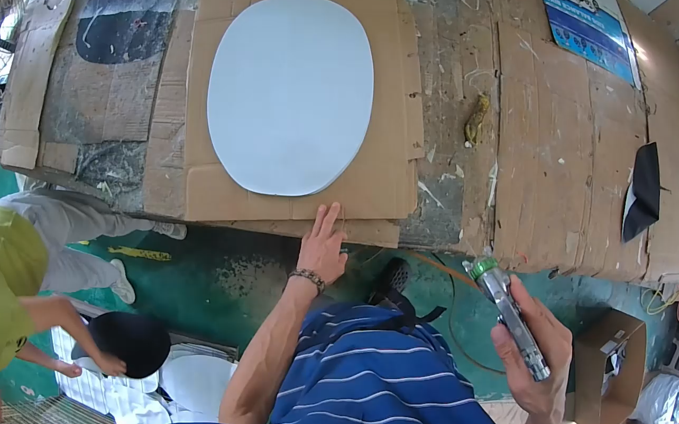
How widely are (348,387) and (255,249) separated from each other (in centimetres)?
112.6

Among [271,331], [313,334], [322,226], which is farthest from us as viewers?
[322,226]

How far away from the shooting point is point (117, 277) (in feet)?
4.391

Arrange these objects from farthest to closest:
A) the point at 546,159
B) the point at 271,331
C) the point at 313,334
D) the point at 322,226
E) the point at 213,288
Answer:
the point at 213,288 → the point at 546,159 → the point at 322,226 → the point at 313,334 → the point at 271,331

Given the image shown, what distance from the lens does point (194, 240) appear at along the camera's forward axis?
140.4cm

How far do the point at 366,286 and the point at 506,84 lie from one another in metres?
0.990

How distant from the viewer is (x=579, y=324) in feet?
4.700

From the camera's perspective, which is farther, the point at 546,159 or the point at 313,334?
the point at 546,159

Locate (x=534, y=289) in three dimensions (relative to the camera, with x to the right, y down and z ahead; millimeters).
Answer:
(1072, 408, 1500)

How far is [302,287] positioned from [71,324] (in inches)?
25.22

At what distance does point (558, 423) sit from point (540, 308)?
143mm

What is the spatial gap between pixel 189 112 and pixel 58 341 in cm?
173.1

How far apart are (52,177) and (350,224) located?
2.890 feet

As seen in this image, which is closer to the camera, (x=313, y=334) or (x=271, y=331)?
(x=271, y=331)

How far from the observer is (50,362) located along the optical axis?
0.757 meters

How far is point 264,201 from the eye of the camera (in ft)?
2.179

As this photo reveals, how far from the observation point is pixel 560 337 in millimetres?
227

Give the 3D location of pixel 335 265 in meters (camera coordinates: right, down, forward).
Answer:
(-0.007, 0.096, 0.575)

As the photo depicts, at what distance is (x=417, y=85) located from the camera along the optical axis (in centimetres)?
65.7

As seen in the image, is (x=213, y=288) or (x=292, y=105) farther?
(x=213, y=288)

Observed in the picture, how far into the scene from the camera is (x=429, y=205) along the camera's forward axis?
2.347 ft

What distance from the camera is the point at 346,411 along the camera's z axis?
0.312m

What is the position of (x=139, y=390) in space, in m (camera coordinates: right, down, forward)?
(-1.040, 0.931, 1.265)
